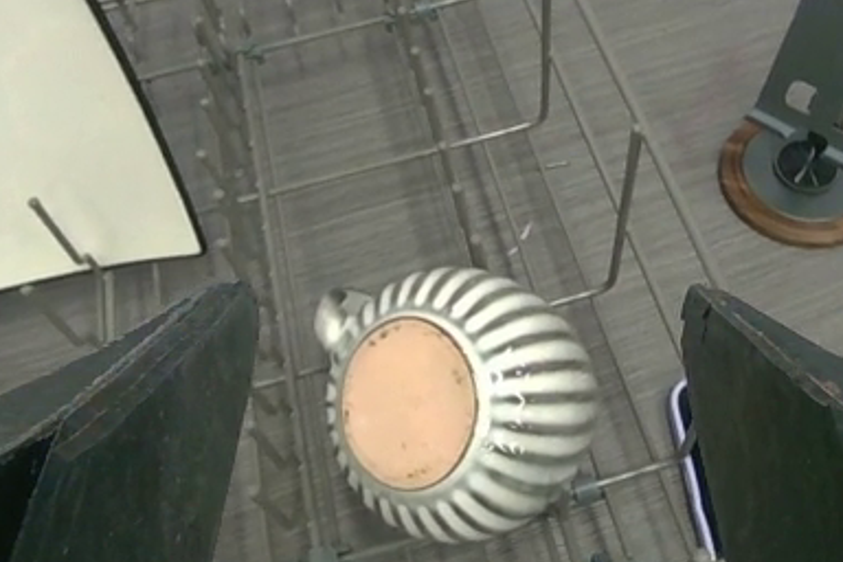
Operator: Left or right: where is the phone stand near (800, 167) relative to the jaws? Use a full sentence.
Robot: The side of the gripper that the phone stand near (800, 167) is on is the right.
Operator: What lateral correction lines the TCP up with the striped pot near (464, 389)? Use a full sentence.
Robot: The left/right gap between the gripper fingers and the striped pot near (464, 389) measures 4mm to the left.
Operator: What's the remaining forward stroke to the phone stand near (800, 167)? Use a full sentence.
Robot: Measured along the approach axis, the fingertips are short of the phone stand near (800, 167) by 235mm.
Operator: Quick check: fingertips to the striped pot near (464, 389), along the approach axis, how far? Use a full sentence.
Robot: Looking down the gripper's axis, the fingertips are behind the striped pot near (464, 389) by 54mm.
